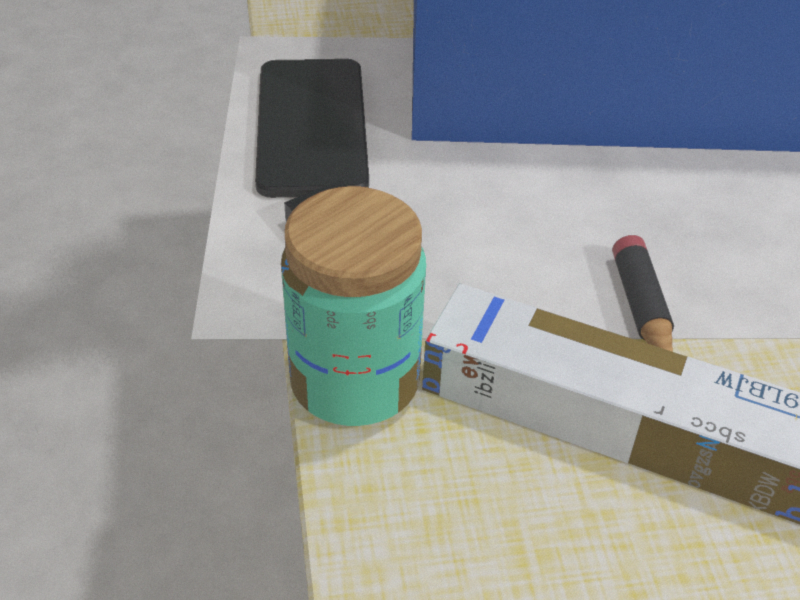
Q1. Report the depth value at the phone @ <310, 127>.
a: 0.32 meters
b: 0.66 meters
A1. b

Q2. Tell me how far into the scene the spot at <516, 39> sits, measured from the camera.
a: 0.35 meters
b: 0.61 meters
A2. b

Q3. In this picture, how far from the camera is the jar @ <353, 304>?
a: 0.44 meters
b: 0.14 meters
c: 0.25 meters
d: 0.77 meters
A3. a

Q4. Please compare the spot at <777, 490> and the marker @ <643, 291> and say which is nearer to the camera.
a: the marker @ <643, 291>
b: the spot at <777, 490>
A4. b

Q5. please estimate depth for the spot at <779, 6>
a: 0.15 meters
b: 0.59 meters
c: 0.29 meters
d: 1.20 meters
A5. b

